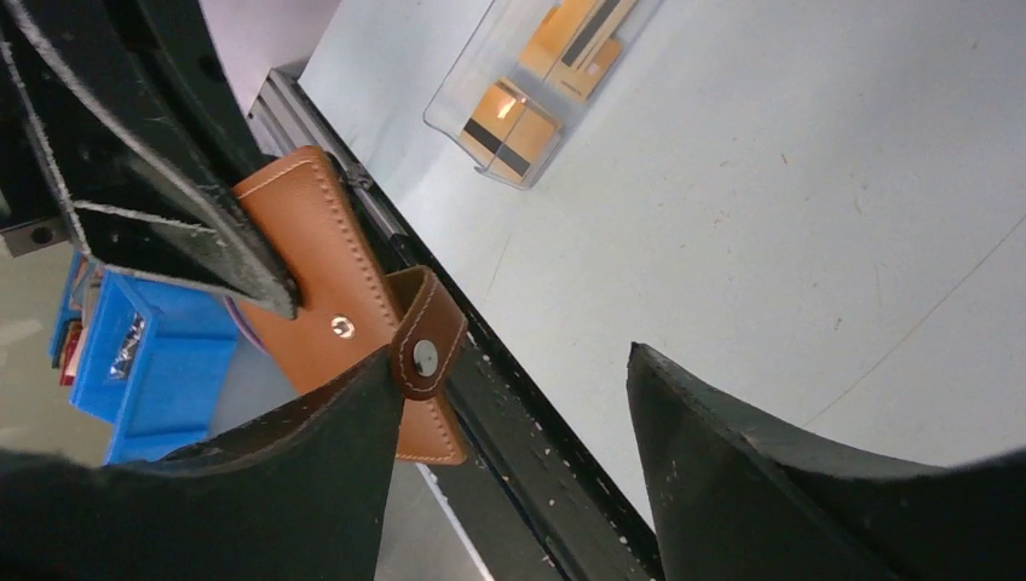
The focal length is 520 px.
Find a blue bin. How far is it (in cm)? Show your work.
Pixel: (159, 404)
Edges: (82, 357), (218, 395)
Size in pixels = √((218 − 82)² + (395 − 357)²) = 141 px
Real size ≈ 19.0 cm
Depth = focal length × real size ÷ size in pixels = 520 × 19.0 ÷ 141 = 70.1 cm
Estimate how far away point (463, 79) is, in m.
0.503
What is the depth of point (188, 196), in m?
0.158
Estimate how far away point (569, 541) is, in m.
0.393
